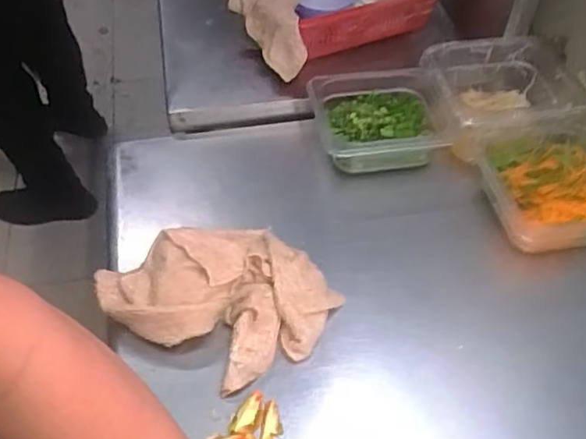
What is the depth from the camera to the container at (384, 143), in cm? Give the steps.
Opposite edges: (315, 118), (451, 118)
Real size across the view ≈ 17.7 cm
Apparent size = 451 - 315 = 136 px
Focal length ≈ 590 px
Depth = focal length × real size / apparent size = 590 × 17.7 / 136 = 76.8 cm
